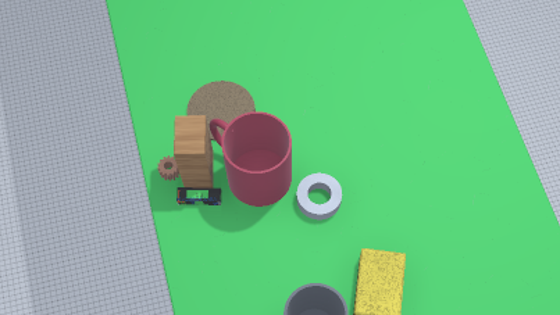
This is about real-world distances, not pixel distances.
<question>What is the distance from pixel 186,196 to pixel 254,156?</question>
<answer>11 centimeters</answer>
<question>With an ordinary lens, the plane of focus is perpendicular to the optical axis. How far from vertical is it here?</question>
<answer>63°</answer>
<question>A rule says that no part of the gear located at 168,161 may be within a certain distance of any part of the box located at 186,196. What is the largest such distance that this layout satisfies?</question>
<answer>2 centimeters</answer>
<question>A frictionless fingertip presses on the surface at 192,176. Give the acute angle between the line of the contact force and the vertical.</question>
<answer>90°</answer>
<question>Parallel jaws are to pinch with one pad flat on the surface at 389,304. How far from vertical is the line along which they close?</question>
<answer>0°</answer>
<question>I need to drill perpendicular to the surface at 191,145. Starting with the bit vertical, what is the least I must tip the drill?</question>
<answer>0°</answer>
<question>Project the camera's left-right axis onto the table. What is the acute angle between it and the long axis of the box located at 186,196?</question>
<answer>1°</answer>
